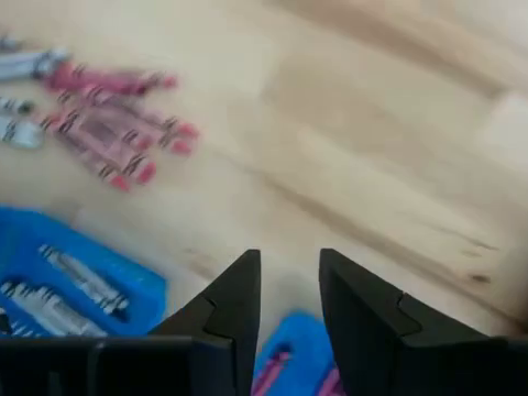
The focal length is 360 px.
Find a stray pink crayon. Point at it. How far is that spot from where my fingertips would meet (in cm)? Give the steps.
Where the fingertips would meet: pixel (293, 261), depth ≈ 10.9 cm
Stray pink crayon: pixel (72, 76), depth ≈ 27.1 cm
Forward = object depth - fingertip depth = 27.1 - 10.9 = 16.2 cm
Right of the fingertips ≈ -15.4 cm
Down from the fingertips ≈ -11.4 cm
Total distance = √(forward² + right² + down²) = √(16.2² + (-15.4)² + (-11.4)²) = 25.1 cm
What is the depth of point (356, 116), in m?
0.259
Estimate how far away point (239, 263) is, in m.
0.092
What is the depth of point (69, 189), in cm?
28.4
